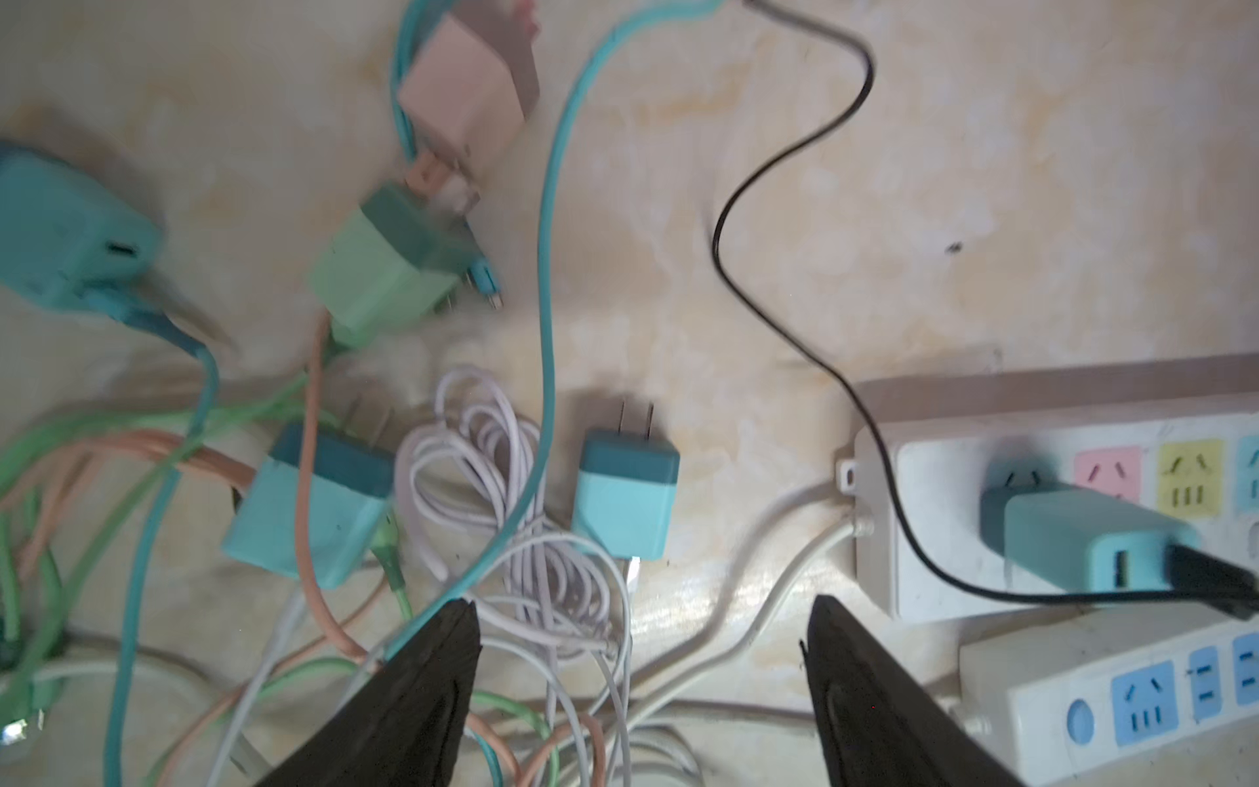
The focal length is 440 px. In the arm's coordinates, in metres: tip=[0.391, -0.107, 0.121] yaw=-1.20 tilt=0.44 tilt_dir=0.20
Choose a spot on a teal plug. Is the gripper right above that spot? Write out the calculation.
Teal plug: at (627, 473)
Going straight down, the gripper lands at: (615, 501)
Gap right in the image ≈ 0.005 m
Gap up in the image ≈ 0.011 m
Image right, in the arm's axes = (cos(yaw), sin(yaw)) = (cos(-1.20), sin(-1.20)) = (0.362, -0.932)
Image up, in the arm's axes = (-sin(yaw), cos(yaw)) = (0.932, 0.362)
Move = gap right * image right + gap up * image up = 0.005 * (0.362, -0.932) + 0.011 * (0.932, 0.362) = (0.012, -0.001) m
New position = tip + move = (0.391, -0.107) + (0.012, -0.001) = (0.403, -0.108) m
Distance to move = sqrt(0.012^2 + (-0.001)^2) = 0.012 m
Lined up (within 0.02 m)? 0.012 < 0.02, so yes
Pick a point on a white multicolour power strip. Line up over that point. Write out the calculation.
White multicolour power strip: at (1082, 692)
Going straight down, the gripper lands at: (615, 501)
Gap right in the image ≈ 0.218 m
Gap up in the image ≈ -0.092 m
Image right, in the arm's axes = (cos(yaw), sin(yaw)) = (cos(-1.20), sin(-1.20)) = (0.362, -0.932)
Image up, in the arm's axes = (-sin(yaw), cos(yaw)) = (0.932, 0.362)
Move = gap right * image right + gap up * image up = 0.218 * (0.362, -0.932) + (-0.092) * (0.932, 0.362) = (-0.007, -0.236) m
New position = tip + move = (0.391, -0.107) + (-0.007, -0.236) = (0.384, -0.343) m
Distance to move = sqrt((-0.007)^2 + (-0.236)^2) = 0.236 m
Lined up to begin with (within 0.02 m)? 0.236 >= 0.02, so no
